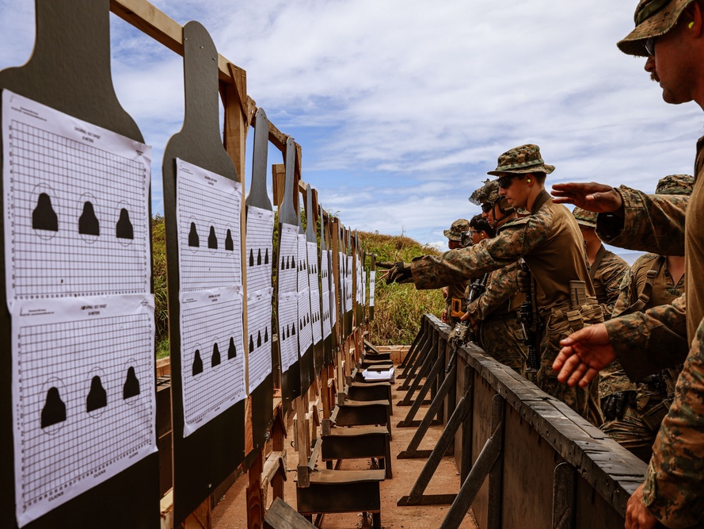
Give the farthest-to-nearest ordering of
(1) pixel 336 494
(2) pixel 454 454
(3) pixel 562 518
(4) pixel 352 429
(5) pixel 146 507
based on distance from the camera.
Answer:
1. (2) pixel 454 454
2. (4) pixel 352 429
3. (1) pixel 336 494
4. (3) pixel 562 518
5. (5) pixel 146 507

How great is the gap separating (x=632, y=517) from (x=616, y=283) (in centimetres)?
464

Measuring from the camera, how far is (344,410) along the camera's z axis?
5731 mm

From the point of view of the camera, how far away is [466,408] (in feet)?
14.8

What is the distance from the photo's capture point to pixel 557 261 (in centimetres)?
413

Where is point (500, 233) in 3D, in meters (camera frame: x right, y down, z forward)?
(1.04, -0.21, 4.05)

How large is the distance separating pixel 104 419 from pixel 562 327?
3402 millimetres

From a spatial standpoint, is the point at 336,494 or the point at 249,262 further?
the point at 336,494

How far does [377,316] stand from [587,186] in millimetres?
13337

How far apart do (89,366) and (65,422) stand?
13cm

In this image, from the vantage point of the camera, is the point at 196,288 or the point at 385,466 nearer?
the point at 196,288

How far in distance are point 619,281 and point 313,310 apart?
3076 mm

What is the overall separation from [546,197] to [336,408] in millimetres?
2815

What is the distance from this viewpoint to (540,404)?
9.10 feet

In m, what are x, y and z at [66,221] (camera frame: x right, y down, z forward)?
(-0.60, -0.09, 1.25)

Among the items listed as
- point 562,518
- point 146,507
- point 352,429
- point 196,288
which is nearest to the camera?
point 146,507

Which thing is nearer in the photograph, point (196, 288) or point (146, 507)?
point (146, 507)

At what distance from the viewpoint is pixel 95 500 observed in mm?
1364

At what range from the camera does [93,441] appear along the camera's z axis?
135 centimetres

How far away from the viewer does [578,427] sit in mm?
2344

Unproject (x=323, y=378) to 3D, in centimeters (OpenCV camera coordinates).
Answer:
(-26, 107, 549)

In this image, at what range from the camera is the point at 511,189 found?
4467 mm

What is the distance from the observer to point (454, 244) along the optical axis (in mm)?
9177
